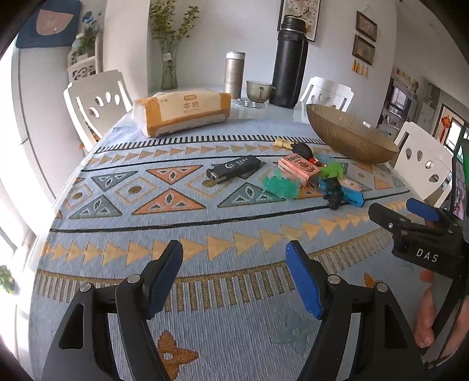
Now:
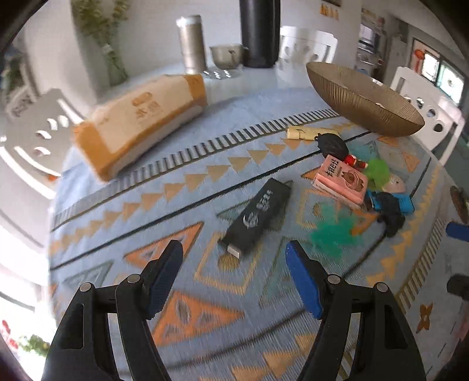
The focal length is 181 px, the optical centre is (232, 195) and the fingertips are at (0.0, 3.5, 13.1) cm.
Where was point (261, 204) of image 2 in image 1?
[239, 162]
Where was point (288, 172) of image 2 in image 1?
[264, 159]
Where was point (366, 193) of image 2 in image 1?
[315, 177]
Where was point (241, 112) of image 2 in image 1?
[252, 127]
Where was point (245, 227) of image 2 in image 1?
[225, 167]
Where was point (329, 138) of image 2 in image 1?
[300, 145]
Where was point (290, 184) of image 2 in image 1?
[263, 163]
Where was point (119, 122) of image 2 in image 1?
[172, 105]
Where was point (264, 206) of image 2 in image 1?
[240, 163]
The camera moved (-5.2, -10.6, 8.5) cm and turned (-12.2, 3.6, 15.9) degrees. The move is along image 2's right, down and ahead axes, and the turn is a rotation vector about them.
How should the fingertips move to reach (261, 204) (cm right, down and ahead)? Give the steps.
Same point in image 1: (239, 162)
Lens distortion: small
With the camera's turn undone = (239, 162) rotated by (12.2, -3.6, -15.9) degrees = (212, 121)
Parallax in y = 121 − 204 = -83 px
Pixels from centre = 121 − 195 = -74 px
Depth = (focal length × move down − pixels from centre × move ahead) ÷ parallax = (181 × (-10.6) − (-74) × 8.5) ÷ (-83) = (-1918.6 − (-629)) ÷ (-83) = -1289.6 ÷ (-83) = 15.5 cm
Right of the camera = (x − centre x) × depth ÷ focal length = (261 − 232) × 15.5 ÷ 181 = 2.5 cm
Down from the camera = (y − centre y) × depth ÷ focal length = (204 − 195) × 15.5 ÷ 181 = 0.8 cm
Offset = (right, down, depth) − fingertips = (2.5, 0.8, 15.5) − (0.0, 3.5, 13.1) = (2.5, -2.7, 2.4) cm
Between the fingers? no
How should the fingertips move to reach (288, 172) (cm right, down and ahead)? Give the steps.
Same point in image 1: (264, 159)
Lens distortion: small
With the camera's turn undone = (264, 159) rotated by (12.2, -3.6, -15.9) degrees = (237, 111)
Parallax in y = 111 − 172 = -61 px
Pixels from centre = 111 − 195 = -84 px
Depth = (focal length × move down − pixels from centre × move ahead) ÷ parallax = (181 × (-10.6) − (-84) × 8.5) ÷ (-61) = (-1918.6 − (-714)) ÷ (-61) = -1204.6 ÷ (-61) = 19.7 cm
Right of the camera ≈ 6.4 cm
Down from the camera ≈ -2.6 cm
Offset = (right, down, depth) − fingertips = (6.4, -2.6, 19.7) − (0.0, 3.5, 13.1) = (6.4, -6.1, 6.6) cm
Between the fingers? no
